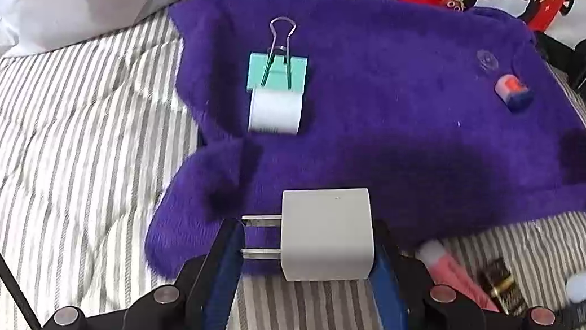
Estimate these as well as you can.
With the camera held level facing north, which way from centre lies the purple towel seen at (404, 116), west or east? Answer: East.
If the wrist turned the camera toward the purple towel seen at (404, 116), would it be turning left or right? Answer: Right.
